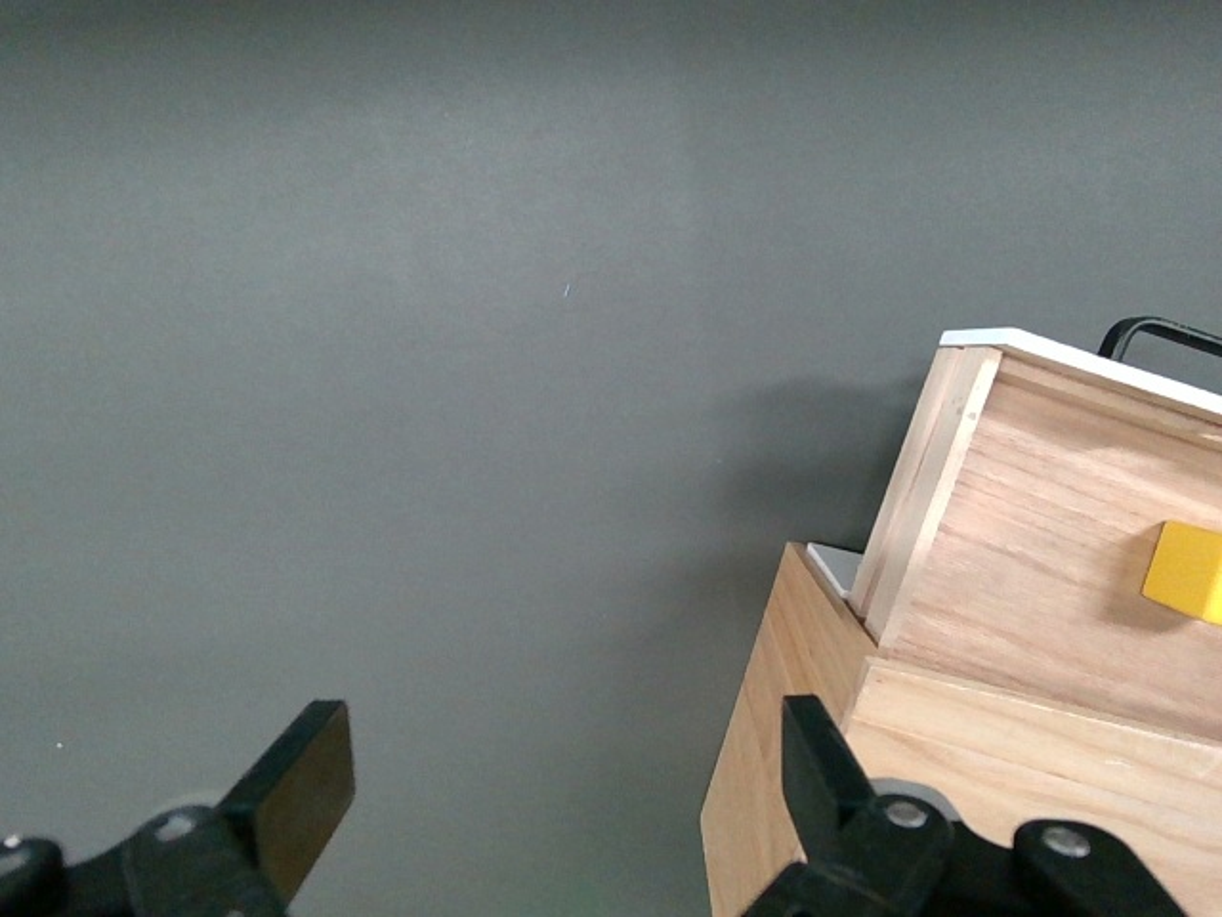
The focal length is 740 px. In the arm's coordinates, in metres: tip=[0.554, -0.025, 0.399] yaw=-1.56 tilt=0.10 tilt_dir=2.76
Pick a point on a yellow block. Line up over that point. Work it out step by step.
Yellow block: at (1186, 568)
Going straight down, the gripper lands at: (623, 452)
Gap right in the picture: about 0.330 m
Gap up in the picture: about -0.051 m
Picture right, in the arm's axes = (cos(yaw), sin(yaw)) = (cos(-1.56), sin(-1.56)) = (0.011, -1.000)
Picture up, in the arm's axes = (-sin(yaw), cos(yaw)) = (1.000, 0.011)
Move = gap right * picture right + gap up * picture up = 0.330 * (0.011, -1.000) + (-0.051) * (1.000, 0.011) = (-0.047, -0.331) m
Goal = tip + move = (0.554, -0.025) + (-0.047, -0.331) = (0.507, -0.356) m
Length of the move = sqrt((-0.047)^2 + (-0.331)^2) = 0.334 m
Lined up before the move (within 0.02 m)? 0.334 >= 0.02, so no
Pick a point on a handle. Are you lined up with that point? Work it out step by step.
Handle: at (1121, 333)
Going straight down, the gripper lands at: (623, 452)
Gap right in the picture: about 0.279 m
Gap up in the picture: about 0.085 m
Picture right, in the arm's axes = (cos(yaw), sin(yaw)) = (cos(-1.56), sin(-1.56)) = (0.011, -1.000)
Picture up, in the arm's axes = (-sin(yaw), cos(yaw)) = (1.000, 0.011)
Move = gap right * picture right + gap up * picture up = 0.279 * (0.011, -1.000) + 0.085 * (1.000, 0.011) = (0.088, -0.278) m
Goal = tip + move = (0.554, -0.025) + (0.088, -0.278) = (0.642, -0.303) m
Length of the move = sqrt(0.088^2 + (-0.278)^2) = 0.292 m
Lined up (within 0.02 m)? 0.292 >= 0.02, so no
